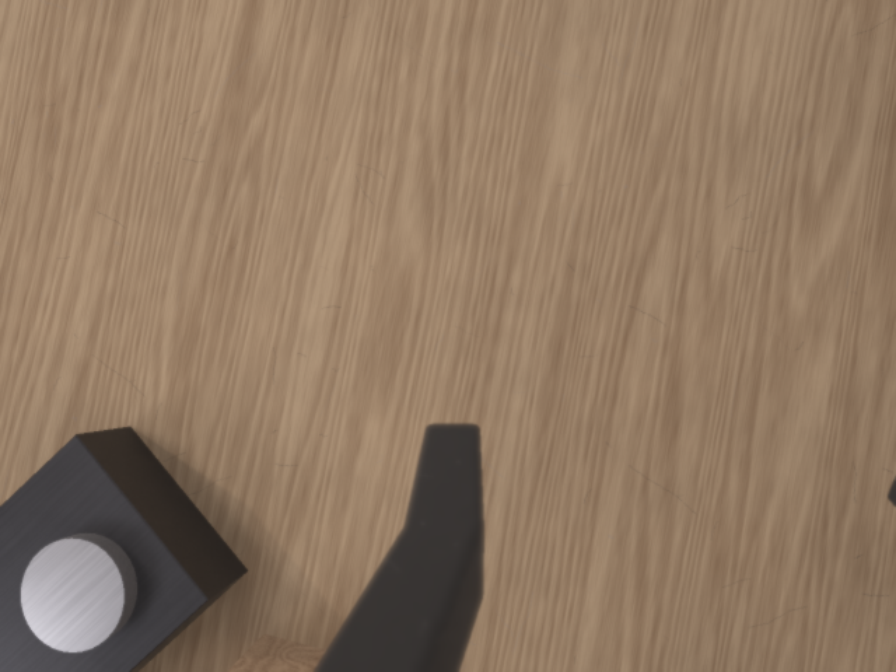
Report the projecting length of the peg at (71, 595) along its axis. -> Approx. 0.8 centimetres
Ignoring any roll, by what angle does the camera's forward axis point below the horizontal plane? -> Approx. 83°
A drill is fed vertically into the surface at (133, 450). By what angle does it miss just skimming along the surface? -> Approx. 0°
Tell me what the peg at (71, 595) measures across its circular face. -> Approx. 4.0 centimetres
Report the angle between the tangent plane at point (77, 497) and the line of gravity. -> Approx. 90°
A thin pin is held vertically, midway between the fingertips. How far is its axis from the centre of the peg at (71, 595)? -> Approx. 19.9 centimetres
